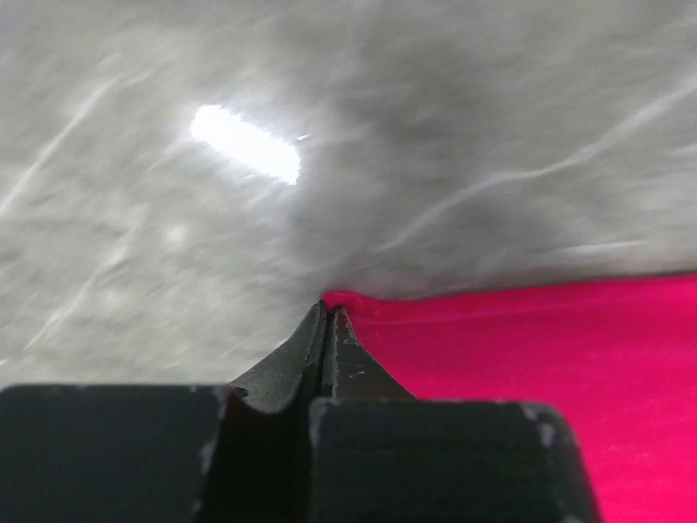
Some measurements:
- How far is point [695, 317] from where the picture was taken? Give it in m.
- Somewhere near 0.141 m.
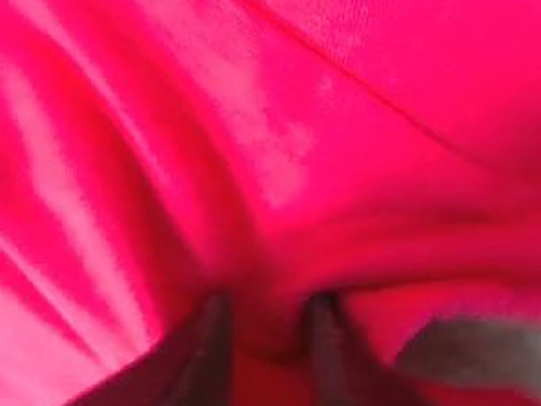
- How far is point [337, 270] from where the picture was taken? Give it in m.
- Somewhere near 0.138 m.
